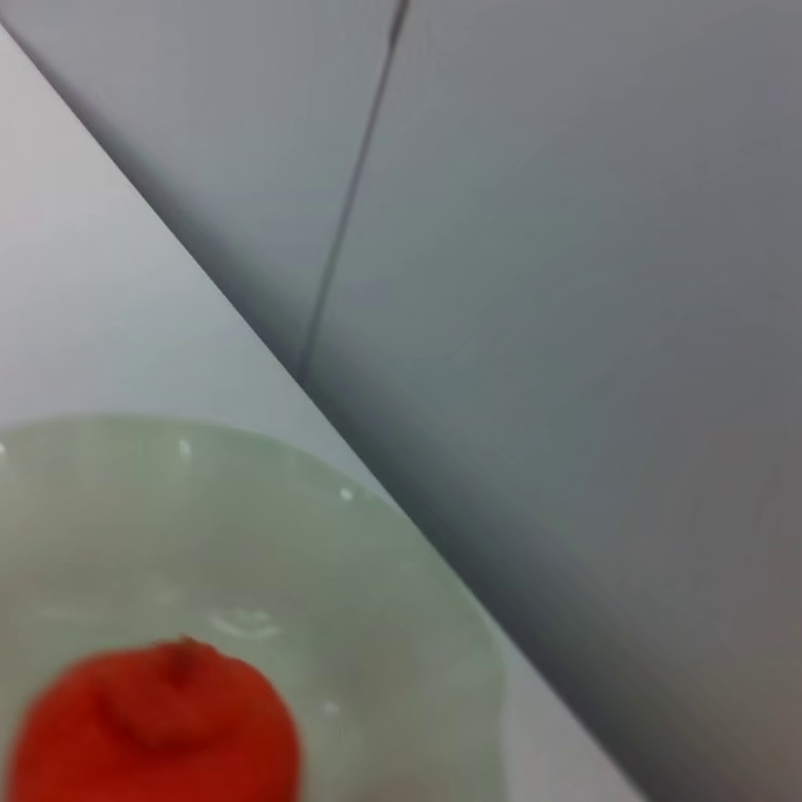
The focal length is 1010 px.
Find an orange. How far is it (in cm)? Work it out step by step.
Position in the image: (154, 727)
Edges: (24, 720), (293, 720)
Size in the image = 293 - 24 = 269 px
Actual size ~ 7.6 cm
Distance = focal length * actual size / size in the image = 1010 * 7.6 / 269 = 28.5 cm
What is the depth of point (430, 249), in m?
0.459
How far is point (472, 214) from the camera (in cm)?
43.5
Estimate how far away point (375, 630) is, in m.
0.372
